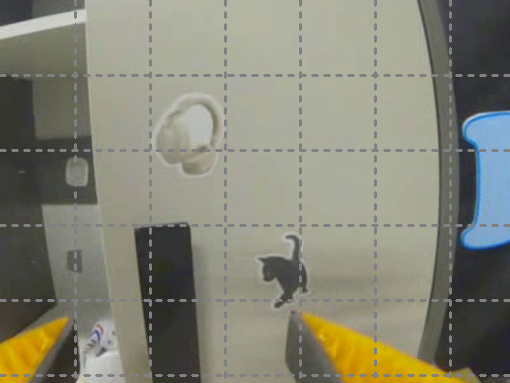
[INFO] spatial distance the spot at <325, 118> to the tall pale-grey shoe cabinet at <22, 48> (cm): 35
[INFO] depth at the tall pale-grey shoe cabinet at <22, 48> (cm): 37
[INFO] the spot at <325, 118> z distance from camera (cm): 27
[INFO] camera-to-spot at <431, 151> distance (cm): 29
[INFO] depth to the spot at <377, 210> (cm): 29
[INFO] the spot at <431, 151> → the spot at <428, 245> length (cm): 8
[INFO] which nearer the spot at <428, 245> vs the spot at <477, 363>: spot at <428, 245>
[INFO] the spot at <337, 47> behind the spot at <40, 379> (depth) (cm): 17
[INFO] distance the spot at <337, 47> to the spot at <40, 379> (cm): 27
